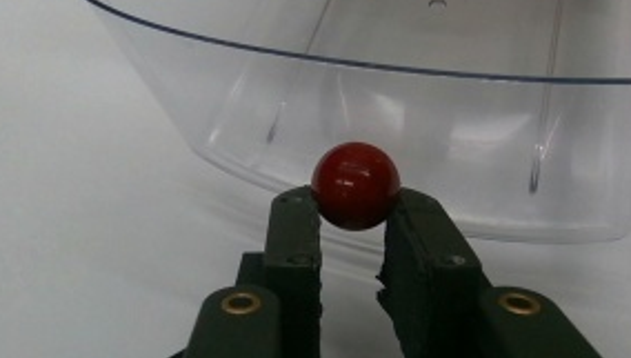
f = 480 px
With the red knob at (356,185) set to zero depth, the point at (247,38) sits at 10.5 centimeters.
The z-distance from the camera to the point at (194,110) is 18.2 centimeters.
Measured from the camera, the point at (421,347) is 7.6 centimeters away.
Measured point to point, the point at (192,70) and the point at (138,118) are 2.9 centimeters apart.
